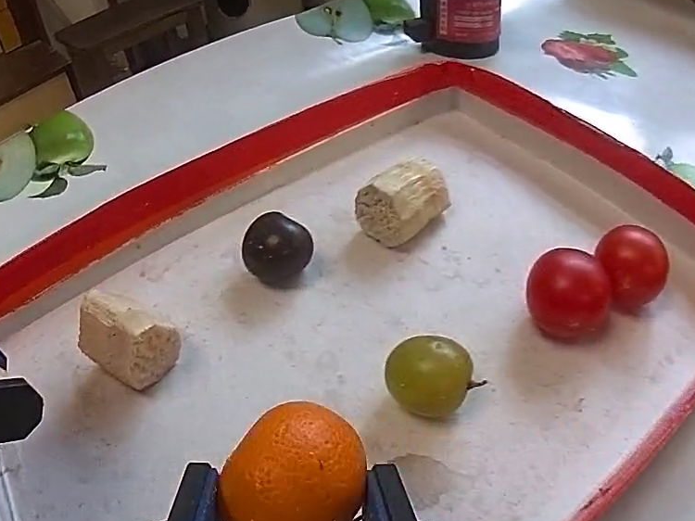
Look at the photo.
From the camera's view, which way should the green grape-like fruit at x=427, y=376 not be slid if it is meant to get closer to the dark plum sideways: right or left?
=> right
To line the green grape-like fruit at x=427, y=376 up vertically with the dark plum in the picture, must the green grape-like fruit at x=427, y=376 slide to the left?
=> yes
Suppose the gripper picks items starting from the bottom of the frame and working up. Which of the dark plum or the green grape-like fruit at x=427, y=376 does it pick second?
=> the dark plum
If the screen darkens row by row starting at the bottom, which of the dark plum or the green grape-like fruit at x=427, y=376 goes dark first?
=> the green grape-like fruit
